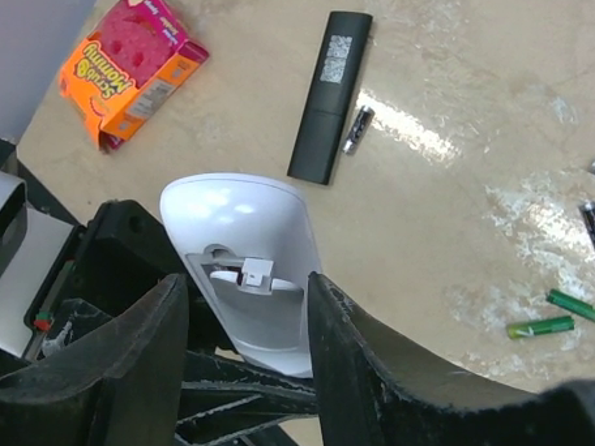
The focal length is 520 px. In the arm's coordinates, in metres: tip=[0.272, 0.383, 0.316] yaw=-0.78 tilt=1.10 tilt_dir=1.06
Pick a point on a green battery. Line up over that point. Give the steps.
Green battery: at (563, 300)
Going straight down, the gripper lands at: (250, 285)
Error right in the picture ≈ 0.099 m
Error up in the picture ≈ -0.003 m
Picture right, in the arm's axes = (cos(yaw), sin(yaw)) = (cos(-0.78), sin(-0.78)) = (0.711, -0.703)
Picture up, in the arm's axes = (-sin(yaw), cos(yaw)) = (0.703, 0.711)
Move = error right * picture right + error up * picture up = 0.099 * (0.711, -0.703) + (-0.003) * (0.703, 0.711) = (0.068, -0.072) m
Target = tip + move = (0.272, 0.383) + (0.068, -0.072) = (0.340, 0.311) m
Length of the move = sqrt(0.068^2 + (-0.072)^2) = 0.099 m
Already lined up (within 0.02 m)? 0.099 >= 0.02, so no
